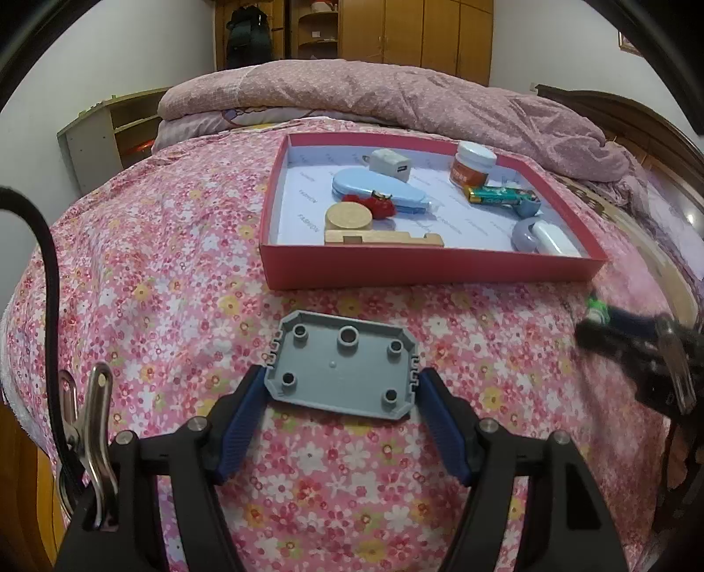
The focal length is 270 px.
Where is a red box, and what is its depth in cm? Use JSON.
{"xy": [431, 269], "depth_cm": 14.1}
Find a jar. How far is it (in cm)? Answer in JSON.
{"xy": [473, 165], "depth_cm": 20.7}
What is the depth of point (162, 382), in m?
0.112
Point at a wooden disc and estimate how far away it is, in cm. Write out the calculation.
Position in the image: (347, 218)
Edge pixels: (325, 215), (372, 215)
Size in the image = 372 − 325 = 47 px
True size ≈ 3.0 cm
Distance from the camera = focal length × true size / size in the image = 270 × 3.0 / 47 = 17.2 cm
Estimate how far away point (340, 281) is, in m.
0.145
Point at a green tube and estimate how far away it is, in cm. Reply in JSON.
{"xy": [501, 194], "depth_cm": 20.5}
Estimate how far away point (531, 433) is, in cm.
10.2
